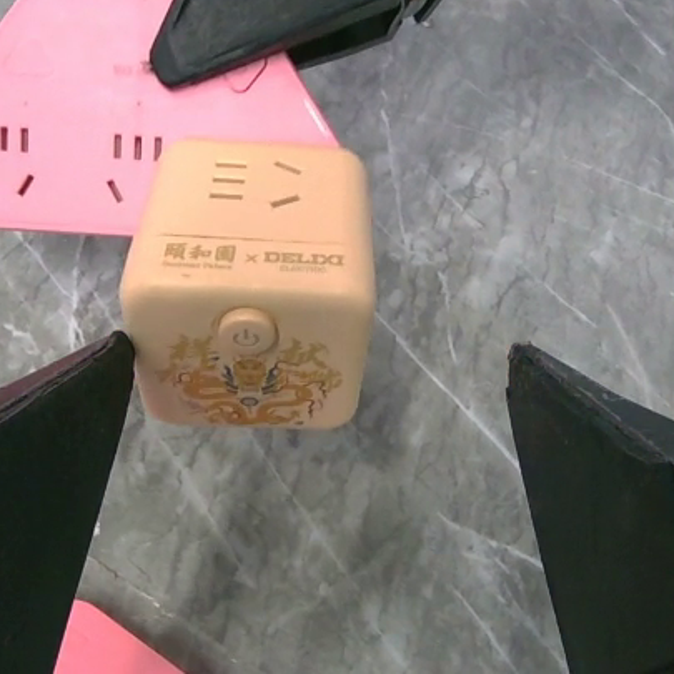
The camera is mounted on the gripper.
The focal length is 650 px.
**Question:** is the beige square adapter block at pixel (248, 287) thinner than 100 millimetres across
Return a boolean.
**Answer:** True

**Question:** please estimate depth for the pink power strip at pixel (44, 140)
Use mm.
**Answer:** About 203 millimetres.

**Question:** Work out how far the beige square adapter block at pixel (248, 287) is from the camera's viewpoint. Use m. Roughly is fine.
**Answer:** About 0.14 metres.

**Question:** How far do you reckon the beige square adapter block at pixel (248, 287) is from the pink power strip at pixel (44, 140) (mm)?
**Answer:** About 109 millimetres.

